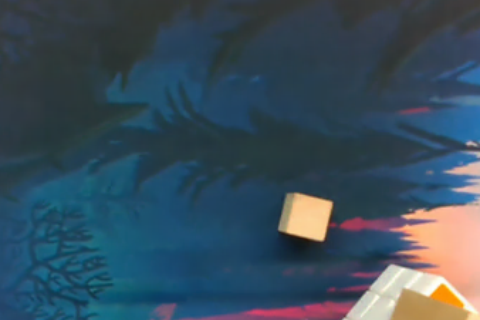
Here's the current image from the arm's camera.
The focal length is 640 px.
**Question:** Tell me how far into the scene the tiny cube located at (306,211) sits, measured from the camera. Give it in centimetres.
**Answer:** 31.5 cm.

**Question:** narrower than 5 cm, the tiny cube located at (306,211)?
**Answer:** Yes.

